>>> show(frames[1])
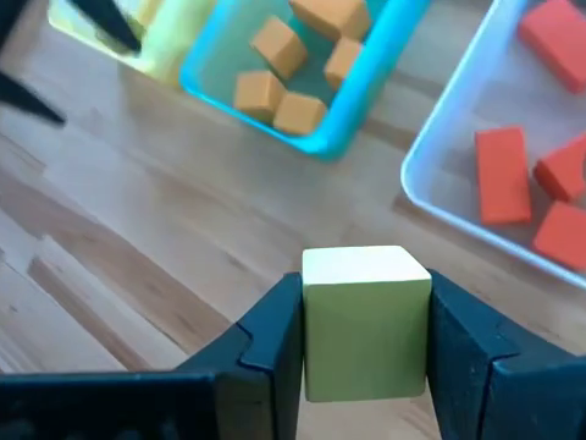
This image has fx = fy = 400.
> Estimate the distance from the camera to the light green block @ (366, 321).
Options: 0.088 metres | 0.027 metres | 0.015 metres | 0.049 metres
0.088 metres
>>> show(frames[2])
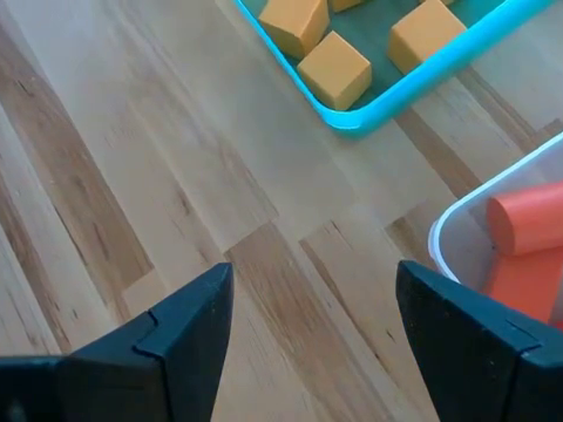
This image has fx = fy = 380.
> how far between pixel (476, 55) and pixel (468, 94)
0.025 metres
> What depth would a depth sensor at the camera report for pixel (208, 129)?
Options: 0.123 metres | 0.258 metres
0.258 metres
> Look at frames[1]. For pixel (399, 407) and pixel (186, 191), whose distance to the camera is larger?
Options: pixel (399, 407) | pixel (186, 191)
pixel (186, 191)
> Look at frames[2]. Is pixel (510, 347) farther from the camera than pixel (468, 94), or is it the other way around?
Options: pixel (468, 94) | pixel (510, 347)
pixel (468, 94)
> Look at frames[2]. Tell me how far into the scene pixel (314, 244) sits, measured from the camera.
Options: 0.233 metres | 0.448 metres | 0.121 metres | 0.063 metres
0.233 metres
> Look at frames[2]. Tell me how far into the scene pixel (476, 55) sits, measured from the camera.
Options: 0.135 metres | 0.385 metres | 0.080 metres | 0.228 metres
0.228 metres
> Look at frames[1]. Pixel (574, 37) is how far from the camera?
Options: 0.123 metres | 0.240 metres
0.240 metres
